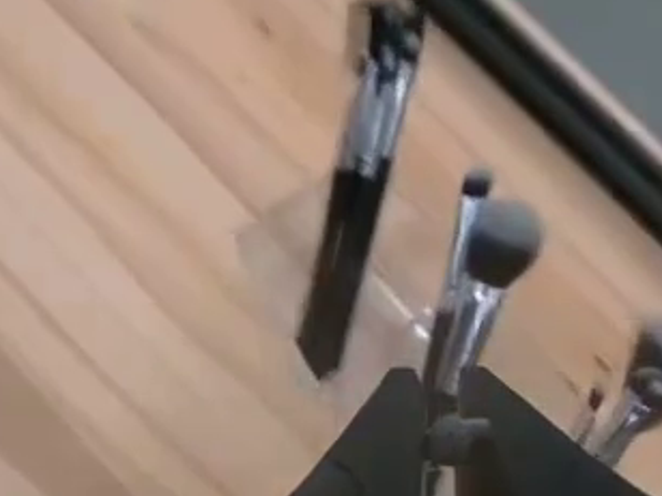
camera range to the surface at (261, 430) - 29.2 centimetres
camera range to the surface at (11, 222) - 30.6 centimetres
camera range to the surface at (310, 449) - 29.2 centimetres
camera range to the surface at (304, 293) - 30.9 centimetres
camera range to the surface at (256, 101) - 33.0 centimetres
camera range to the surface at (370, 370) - 30.3 centimetres
